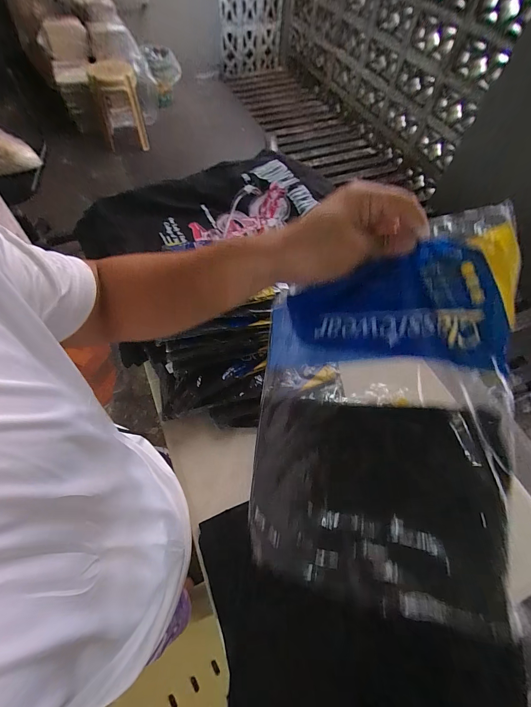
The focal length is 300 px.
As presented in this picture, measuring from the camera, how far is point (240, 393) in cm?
57.0

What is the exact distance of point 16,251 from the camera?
23.5 centimetres

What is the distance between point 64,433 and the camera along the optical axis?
0.207 m

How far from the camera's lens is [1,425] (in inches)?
6.37

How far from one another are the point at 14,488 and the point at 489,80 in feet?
9.313

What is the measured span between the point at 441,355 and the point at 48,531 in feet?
1.059

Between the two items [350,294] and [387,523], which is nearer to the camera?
[387,523]

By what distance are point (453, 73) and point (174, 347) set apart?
2.634 m

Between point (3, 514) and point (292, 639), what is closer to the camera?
point (3, 514)

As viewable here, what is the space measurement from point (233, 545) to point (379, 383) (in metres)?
0.349

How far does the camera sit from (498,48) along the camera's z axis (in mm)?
1864

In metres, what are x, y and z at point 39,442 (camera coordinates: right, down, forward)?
(-0.145, 0.058, 0.183)

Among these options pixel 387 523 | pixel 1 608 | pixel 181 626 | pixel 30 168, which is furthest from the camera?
pixel 30 168

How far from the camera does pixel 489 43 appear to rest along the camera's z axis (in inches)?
73.52

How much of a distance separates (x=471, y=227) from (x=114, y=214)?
99.6 cm

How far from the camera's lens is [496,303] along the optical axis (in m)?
0.253

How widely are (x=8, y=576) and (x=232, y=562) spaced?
33.7 centimetres

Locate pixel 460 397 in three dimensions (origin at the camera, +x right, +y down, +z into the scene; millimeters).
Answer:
(158, 38, 248)

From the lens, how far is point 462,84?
207.2 centimetres

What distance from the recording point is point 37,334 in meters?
0.232

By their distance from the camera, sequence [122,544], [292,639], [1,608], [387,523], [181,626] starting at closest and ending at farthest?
[1,608] < [387,523] < [122,544] < [292,639] < [181,626]

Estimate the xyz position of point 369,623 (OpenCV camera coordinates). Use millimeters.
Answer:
(125, 328, 341)

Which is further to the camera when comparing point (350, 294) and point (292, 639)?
point (292, 639)
